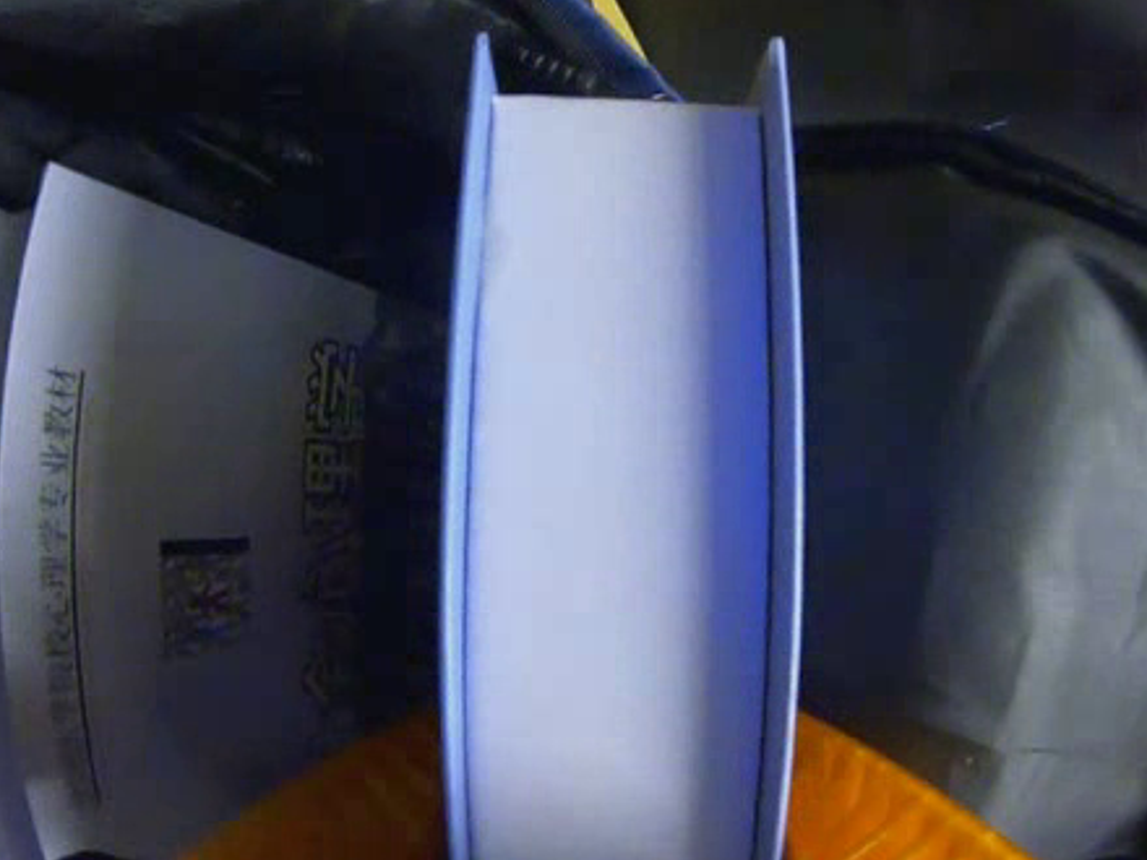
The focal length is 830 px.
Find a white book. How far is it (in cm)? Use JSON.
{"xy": [621, 493], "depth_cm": 9.6}
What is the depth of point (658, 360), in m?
0.099
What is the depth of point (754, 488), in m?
0.096
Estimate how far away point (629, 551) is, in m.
0.095
